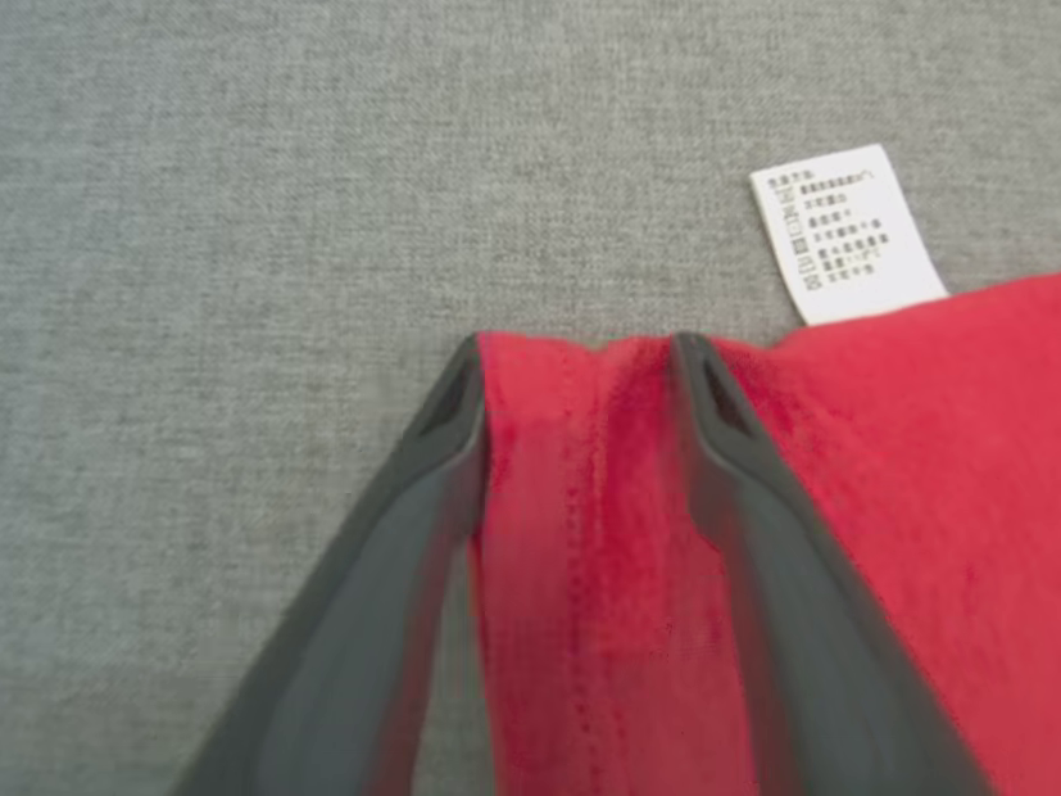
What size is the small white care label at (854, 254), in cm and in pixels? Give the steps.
Real size ~ 2.9 cm
Endpoints: (821, 156), (875, 314)
Apparent size = sqrt((875 - 821)**2 + (314 - 156)**2) = 167 px
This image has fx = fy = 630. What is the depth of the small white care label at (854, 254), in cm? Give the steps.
Depth = focal length * real size / apparent size = 630 * 2.9 / 167 = 10.9 cm
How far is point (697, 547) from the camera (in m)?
0.10
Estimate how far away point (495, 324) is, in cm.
10.1
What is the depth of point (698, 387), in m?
0.09
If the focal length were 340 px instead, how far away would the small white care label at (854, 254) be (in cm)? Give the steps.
Depth = focal length * real size / apparent size = 340 * 2.9 / 167 = 5.9 cm
